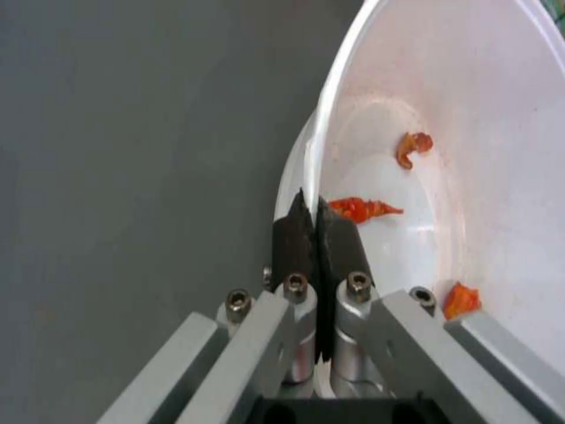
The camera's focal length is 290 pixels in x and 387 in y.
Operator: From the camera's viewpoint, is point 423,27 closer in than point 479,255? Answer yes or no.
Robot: Yes.
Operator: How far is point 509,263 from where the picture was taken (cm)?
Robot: 21.0
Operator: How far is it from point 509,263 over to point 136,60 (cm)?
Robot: 29.2
